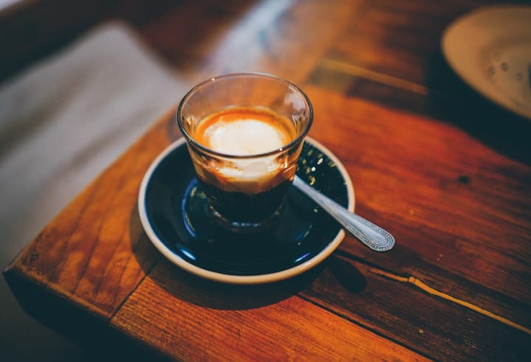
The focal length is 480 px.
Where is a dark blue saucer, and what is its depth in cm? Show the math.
Pixel: (242, 251)
Endpoints: (141, 220), (352, 209)
Apparent span = sqrt((352 - 141)^2 + (220 - 209)^2) = 211 px
Actual span: about 11.5 cm
Depth = focal length * actual span / apparent span = 480 * 11.5 / 211 = 26.2 cm
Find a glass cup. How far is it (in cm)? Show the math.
Pixel: (244, 145)
Endpoints: (244, 231), (245, 73)
Apparent span = sqrt((245 - 244)^2 + (231 - 73)^2) = 158 px
Actual span: about 9.0 cm
Depth = focal length * actual span / apparent span = 480 * 9.0 / 158 = 27.3 cm
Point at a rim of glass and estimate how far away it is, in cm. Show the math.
Pixel: (245, 156)
Endpoints: (175, 115), (313, 116)
Apparent span = sqrt((313 - 175)^2 + (116 - 115)^2) = 138 px
Actual span: about 6.9 cm
Depth = focal length * actual span / apparent span = 480 * 6.9 / 138 = 24.0 cm
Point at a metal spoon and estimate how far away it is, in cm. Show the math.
Pixel: (349, 220)
Endpoints: (293, 181), (391, 248)
Apparent span = sqrt((391 - 293)^2 + (248 - 181)^2) = 119 px
Actual span: about 6.2 cm
Depth = focal length * actual span / apparent span = 480 * 6.2 / 119 = 25.0 cm
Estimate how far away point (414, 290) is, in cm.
25.0
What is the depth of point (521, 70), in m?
0.40
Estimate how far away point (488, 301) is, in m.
0.25
